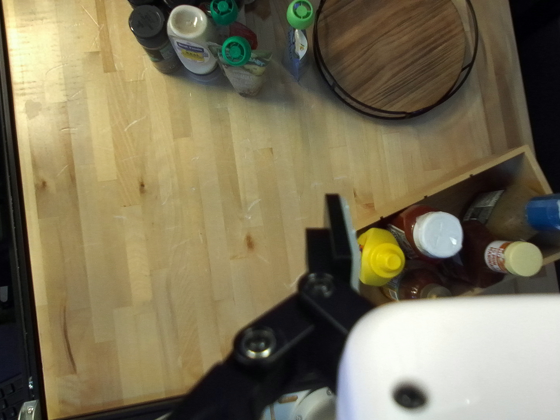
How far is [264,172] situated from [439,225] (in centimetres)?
26.2

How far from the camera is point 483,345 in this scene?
78 mm

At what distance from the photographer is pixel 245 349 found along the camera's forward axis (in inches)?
4.06

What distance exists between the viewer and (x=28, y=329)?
1.896 ft

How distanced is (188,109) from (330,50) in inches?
8.91

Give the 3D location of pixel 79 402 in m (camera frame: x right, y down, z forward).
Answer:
(-0.275, 0.265, 0.577)

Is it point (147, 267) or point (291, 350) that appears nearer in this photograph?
point (291, 350)

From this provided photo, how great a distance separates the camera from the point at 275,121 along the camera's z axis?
60.8 cm

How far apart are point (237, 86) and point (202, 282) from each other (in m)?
0.283

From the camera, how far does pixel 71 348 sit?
58.0 cm

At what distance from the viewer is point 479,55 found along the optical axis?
2.059 feet

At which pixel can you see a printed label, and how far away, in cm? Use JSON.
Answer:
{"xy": [195, 55], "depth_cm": 51.6}

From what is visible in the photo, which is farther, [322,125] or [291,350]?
[322,125]

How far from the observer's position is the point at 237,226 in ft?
1.962

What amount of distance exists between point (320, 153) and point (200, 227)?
208mm

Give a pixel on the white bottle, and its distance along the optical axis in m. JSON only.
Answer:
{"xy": [188, 25], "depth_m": 0.474}

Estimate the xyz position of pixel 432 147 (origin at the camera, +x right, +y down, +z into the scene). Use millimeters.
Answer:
(235, -96, 617)

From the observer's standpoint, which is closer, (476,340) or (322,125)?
(476,340)

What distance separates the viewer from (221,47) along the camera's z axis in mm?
468
